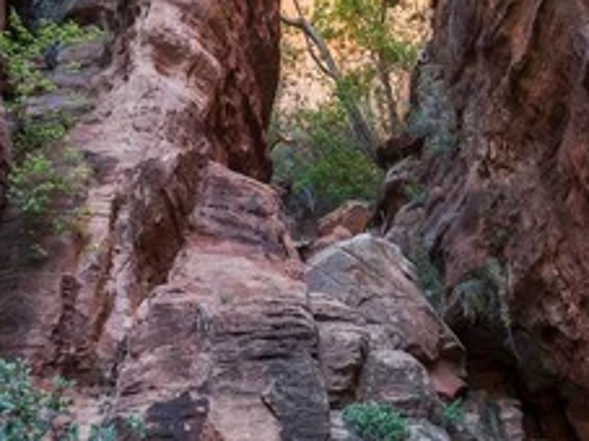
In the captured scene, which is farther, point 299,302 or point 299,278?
point 299,278

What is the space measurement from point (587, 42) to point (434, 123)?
8.47 metres

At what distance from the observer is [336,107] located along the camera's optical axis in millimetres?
27602

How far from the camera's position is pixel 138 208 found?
12.7m

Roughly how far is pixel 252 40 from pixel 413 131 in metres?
5.40

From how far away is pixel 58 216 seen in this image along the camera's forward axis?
12.0 metres

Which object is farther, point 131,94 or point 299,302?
point 131,94

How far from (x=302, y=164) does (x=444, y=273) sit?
10.7 m

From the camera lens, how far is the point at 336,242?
1895cm

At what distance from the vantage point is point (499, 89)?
15157mm

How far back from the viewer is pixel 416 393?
537 inches

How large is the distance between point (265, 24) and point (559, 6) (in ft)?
27.4

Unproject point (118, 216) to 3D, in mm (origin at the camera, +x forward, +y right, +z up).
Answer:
(12492, -2549, 53)

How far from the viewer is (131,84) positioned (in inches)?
580

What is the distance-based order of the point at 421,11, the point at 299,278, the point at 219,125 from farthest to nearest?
the point at 421,11
the point at 219,125
the point at 299,278

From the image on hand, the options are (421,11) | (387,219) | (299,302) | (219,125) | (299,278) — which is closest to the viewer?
(299,302)

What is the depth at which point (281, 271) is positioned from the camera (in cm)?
1388

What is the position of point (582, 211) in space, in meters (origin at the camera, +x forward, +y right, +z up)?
(12.83, 4.56, 0.15)

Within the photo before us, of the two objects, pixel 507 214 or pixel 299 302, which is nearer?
pixel 299 302

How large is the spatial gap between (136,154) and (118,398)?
441 centimetres

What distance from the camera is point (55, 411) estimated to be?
594 cm

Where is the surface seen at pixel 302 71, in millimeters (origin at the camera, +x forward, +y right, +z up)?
(30285, 349, 5378)

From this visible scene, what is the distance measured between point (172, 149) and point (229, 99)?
4.08 meters
